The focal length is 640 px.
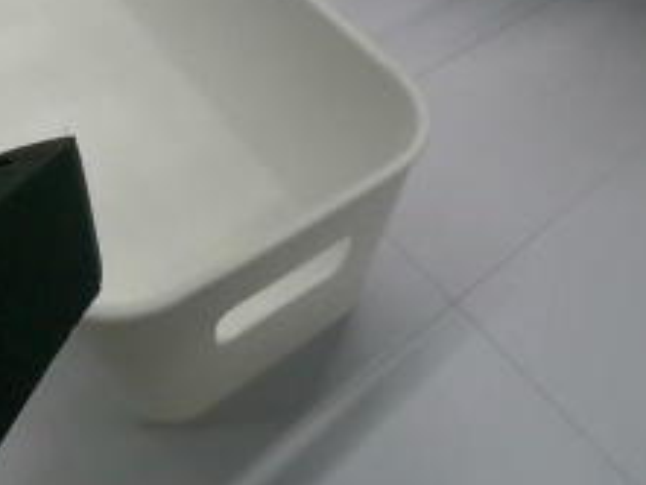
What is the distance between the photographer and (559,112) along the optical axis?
28.5cm

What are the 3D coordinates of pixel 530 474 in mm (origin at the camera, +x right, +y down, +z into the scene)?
(67, 74, 201)

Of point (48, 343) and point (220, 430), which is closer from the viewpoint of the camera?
point (48, 343)

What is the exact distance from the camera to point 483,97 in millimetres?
287

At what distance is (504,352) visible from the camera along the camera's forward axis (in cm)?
22.2

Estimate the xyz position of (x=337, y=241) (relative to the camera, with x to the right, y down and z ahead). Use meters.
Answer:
(0.004, 0.000, 0.153)

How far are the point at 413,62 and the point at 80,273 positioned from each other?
23.7 centimetres

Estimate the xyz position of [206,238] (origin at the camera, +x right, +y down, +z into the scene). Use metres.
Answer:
(-0.042, -0.002, 0.236)

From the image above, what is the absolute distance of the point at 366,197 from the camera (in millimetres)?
143

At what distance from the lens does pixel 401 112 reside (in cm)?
16.0

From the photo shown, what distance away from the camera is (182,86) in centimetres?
27.1

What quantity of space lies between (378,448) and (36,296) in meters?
0.147

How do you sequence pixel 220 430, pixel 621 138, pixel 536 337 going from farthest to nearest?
pixel 621 138 > pixel 536 337 > pixel 220 430

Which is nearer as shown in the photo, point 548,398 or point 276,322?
point 276,322

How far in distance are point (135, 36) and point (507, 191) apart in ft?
0.581

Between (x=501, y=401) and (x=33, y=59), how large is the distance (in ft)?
0.768

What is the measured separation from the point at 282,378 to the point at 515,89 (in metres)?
0.176

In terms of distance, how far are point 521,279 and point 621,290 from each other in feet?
0.131

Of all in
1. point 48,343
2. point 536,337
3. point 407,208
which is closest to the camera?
point 48,343

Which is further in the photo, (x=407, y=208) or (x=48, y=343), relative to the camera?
(x=407, y=208)

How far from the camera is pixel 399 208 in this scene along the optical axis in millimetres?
251

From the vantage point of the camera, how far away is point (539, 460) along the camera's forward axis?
0.203m

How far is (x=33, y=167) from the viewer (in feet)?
0.256
